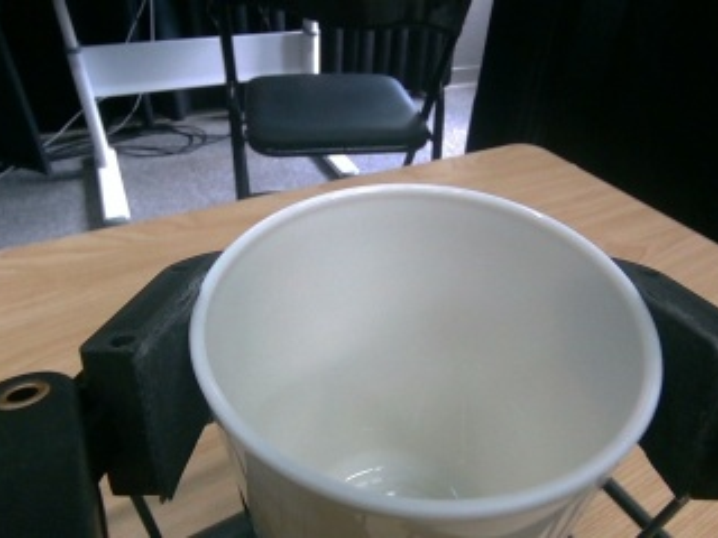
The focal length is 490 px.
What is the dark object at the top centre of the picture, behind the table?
It is a black chair with a padded seat.
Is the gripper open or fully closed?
Open, around a cup
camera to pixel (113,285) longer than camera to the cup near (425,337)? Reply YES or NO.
YES
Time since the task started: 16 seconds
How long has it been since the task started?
It has been 16 seconds since the task started.
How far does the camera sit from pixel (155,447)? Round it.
Roughly 7 centimeters.
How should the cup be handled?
Hold it gently but securely by its sides and keep it upright so it doesn't slip or get crushed.
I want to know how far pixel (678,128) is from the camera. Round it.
About 111 centimeters.
